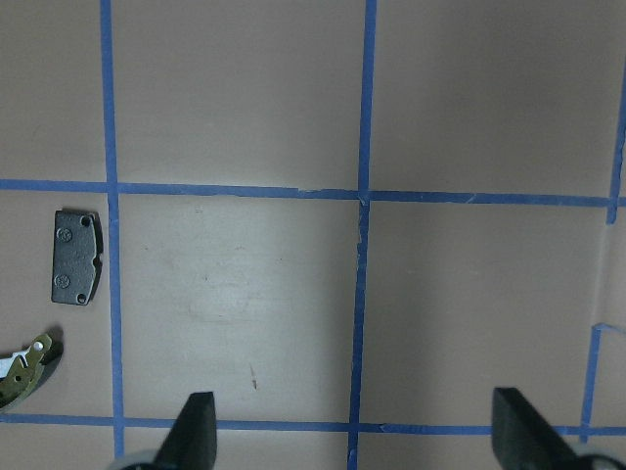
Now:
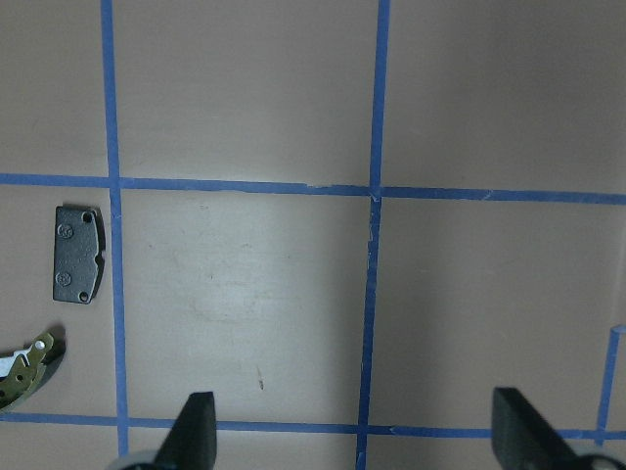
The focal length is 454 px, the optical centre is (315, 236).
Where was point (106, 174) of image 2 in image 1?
[104, 180]
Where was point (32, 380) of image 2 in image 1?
[30, 380]
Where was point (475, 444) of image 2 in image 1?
[464, 441]
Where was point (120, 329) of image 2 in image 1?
[117, 330]
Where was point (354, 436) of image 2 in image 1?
[346, 434]
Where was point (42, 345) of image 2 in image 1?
[40, 346]
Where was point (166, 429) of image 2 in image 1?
[164, 429]
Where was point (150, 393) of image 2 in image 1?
[145, 393]
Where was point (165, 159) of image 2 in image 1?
[162, 164]
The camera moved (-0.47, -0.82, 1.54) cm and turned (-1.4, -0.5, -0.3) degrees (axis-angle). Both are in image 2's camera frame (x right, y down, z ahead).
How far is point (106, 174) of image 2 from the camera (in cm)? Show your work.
In image 1: (104, 180)
Lens distortion: small
Without the rotation = (104, 180) rotated by (1.4, 0.5, 0.3) degrees = (108, 168)
Parallax in y = 168 − 174 = -6 px, too small to triangulate
Depth ≈ 41.5 cm
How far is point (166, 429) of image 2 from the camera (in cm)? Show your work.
In image 1: (164, 429)
Lens distortion: small
Without the rotation = (164, 429) rotated by (1.4, 0.5, 0.3) degrees = (169, 415)
Parallax in y = 415 − 429 = -14 px
Pixels from centre = 415 − 236 = 179 px
Depth = (focal length × move down − pixels from centre × move ahead) / parallax = (454 × (-0.82) − 179 × 1.54) / (-14) = (-372.28 − 275.66) / (-14) = -647.94 / (-14) = 46.3 cm
